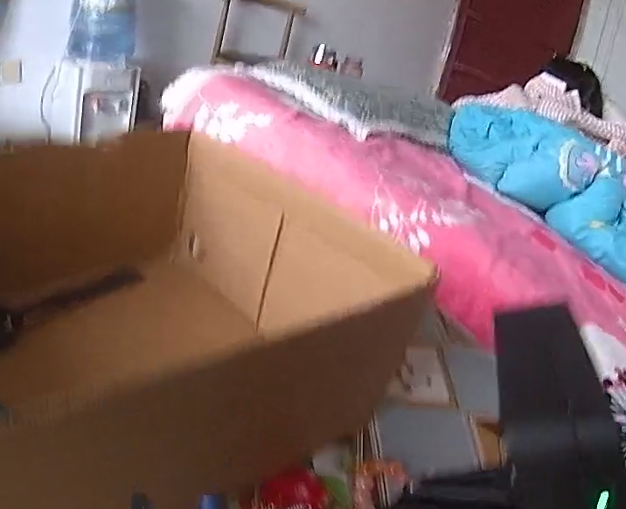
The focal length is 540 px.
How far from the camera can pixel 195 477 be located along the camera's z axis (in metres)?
0.20

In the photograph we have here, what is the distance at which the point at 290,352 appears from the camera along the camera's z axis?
198 mm

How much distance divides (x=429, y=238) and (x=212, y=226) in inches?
11.05

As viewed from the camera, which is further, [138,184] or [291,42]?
[291,42]

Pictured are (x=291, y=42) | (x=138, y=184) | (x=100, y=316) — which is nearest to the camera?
(x=100, y=316)

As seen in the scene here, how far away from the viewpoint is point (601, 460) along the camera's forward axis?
0.10 metres

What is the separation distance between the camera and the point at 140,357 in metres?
0.32

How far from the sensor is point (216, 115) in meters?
0.88

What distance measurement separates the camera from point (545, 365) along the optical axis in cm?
12.6

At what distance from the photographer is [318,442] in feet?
0.92

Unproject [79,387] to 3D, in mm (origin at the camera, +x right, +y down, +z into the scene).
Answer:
(-131, 73, 275)

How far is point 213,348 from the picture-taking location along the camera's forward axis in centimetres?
34.1

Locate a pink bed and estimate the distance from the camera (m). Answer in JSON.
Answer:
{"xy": [607, 286], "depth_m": 0.672}

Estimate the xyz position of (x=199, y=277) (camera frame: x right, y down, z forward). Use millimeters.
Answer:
(-88, 18, 413)

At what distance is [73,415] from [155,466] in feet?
0.19

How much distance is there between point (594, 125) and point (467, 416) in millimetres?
1056

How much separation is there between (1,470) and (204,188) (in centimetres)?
29.2

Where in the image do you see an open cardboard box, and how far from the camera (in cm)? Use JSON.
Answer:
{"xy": [82, 470], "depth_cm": 14.8}

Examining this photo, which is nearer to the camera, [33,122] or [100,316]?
[100,316]
